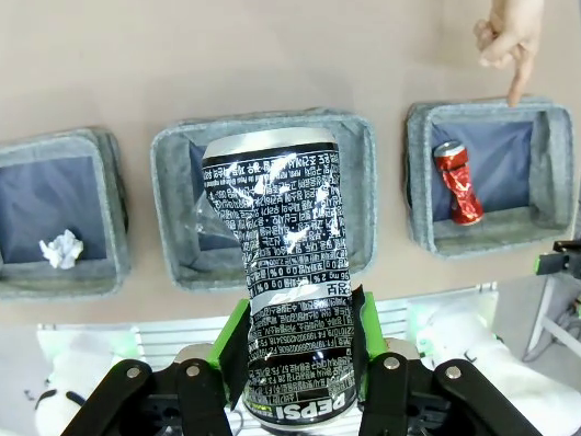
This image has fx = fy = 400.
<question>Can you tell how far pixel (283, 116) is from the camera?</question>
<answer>about 0.531m</answer>
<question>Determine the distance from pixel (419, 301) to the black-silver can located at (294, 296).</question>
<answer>about 0.760m</answer>
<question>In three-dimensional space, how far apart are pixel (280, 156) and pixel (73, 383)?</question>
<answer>about 0.711m</answer>
